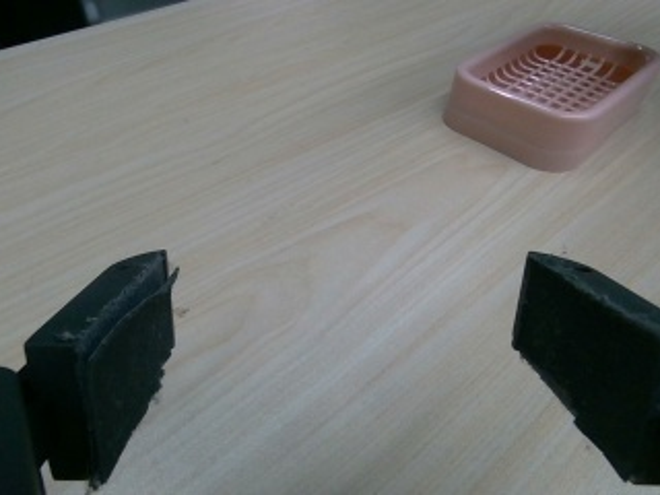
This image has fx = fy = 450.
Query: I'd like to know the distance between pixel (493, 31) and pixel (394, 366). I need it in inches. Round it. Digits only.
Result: 13
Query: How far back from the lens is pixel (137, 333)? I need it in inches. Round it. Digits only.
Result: 3
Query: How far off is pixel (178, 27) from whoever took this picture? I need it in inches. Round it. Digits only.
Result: 15
